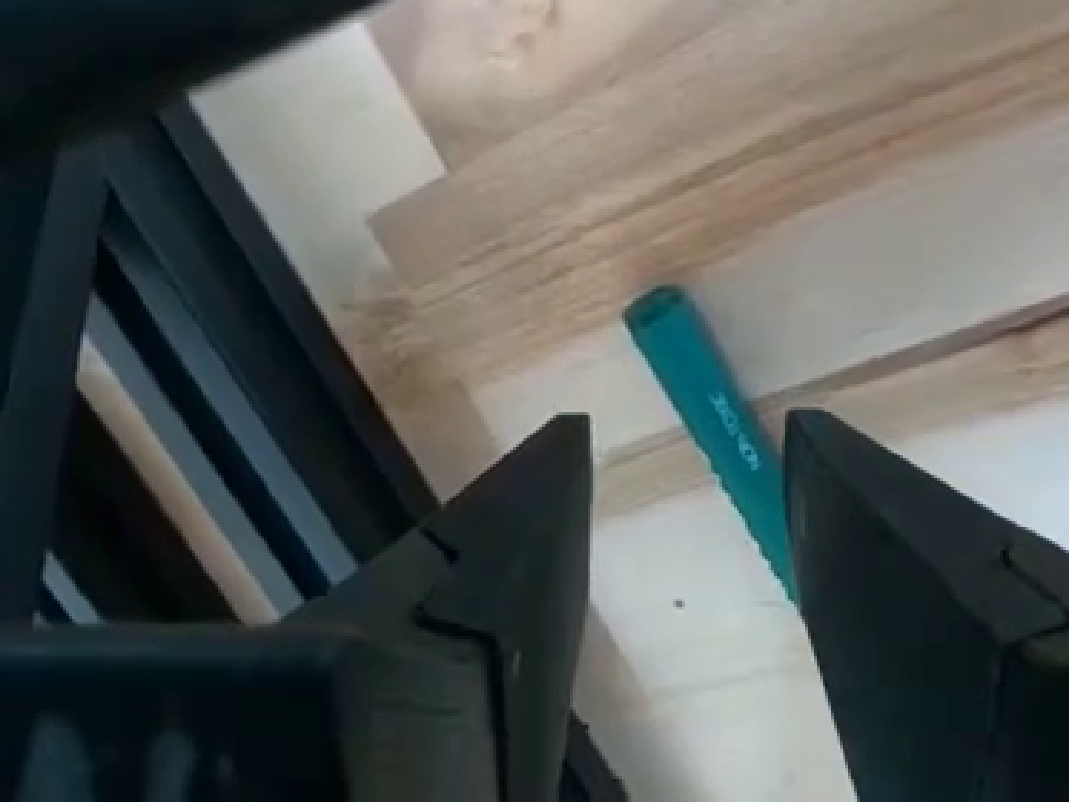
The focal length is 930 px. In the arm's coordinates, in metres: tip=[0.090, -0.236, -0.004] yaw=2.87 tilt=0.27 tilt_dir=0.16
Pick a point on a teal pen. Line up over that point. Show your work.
Teal pen: at (694, 402)
Going straight down, the gripper lands at: (702, 427)
Error right in the picture ≈ -0.001 m
Error up in the picture ≈ 0.004 m
Picture right, in the arm's axes = (cos(yaw), sin(yaw)) = (cos(2.87), sin(2.87)) = (-0.963, 0.268)
Picture up, in the arm's axes = (-sin(yaw), cos(yaw)) = (-0.268, -0.963)
Move = error right · picture right + error up · picture up = -0.001 · (-0.963, 0.268) + 0.004 · (-0.268, -0.963) = (0.000, -0.004) m
New position = tip + move = (0.090, -0.236) + (0.000, -0.004) = (0.090, -0.240) m
Length of the move = √(0.000² + (-0.004)²) = 0.004 m
Lined up before the move (within 0.02 m)? 0.004 < 0.02, so yes
